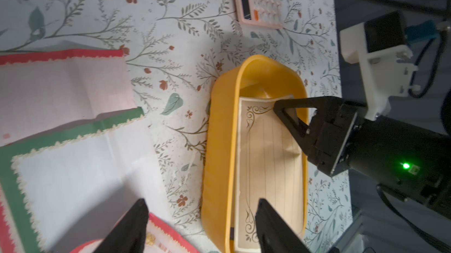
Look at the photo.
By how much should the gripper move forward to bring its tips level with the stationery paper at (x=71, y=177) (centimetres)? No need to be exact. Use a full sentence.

The fingertips would draw level with the stationery paper at (x=71, y=177) after a forward move of 6 centimetres.

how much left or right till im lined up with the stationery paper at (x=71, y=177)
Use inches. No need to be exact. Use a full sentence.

Lining my fingers up with the stationery paper at (x=71, y=177) takes a sideways move of 5 inches left.

